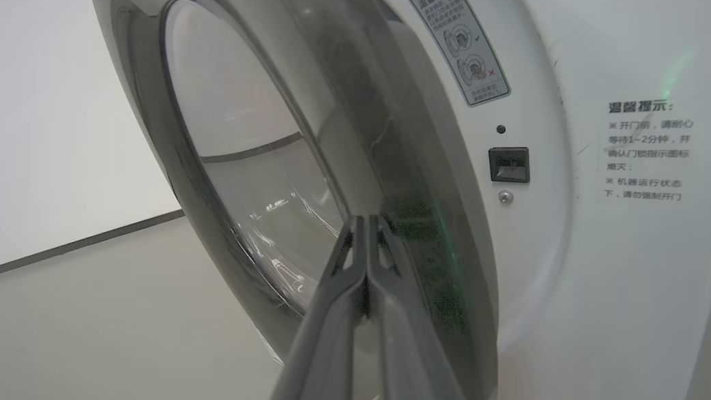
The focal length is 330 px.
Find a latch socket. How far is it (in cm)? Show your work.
Location: (509, 165)
Opposite edges: (508, 147), (509, 182)
Apparent size = √((509 − 508)² + (182 − 147)²) = 35 px
Actual size ≈ 2.1 cm
Distance from the camera = focal length × actual size ÷ apparent size = 330 × 2.1 ÷ 35 = 19.8 cm
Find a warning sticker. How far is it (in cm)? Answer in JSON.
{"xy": [458, 27], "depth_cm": 16.8}
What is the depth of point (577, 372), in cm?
19.8
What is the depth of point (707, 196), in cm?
12.4
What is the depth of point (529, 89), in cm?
15.9
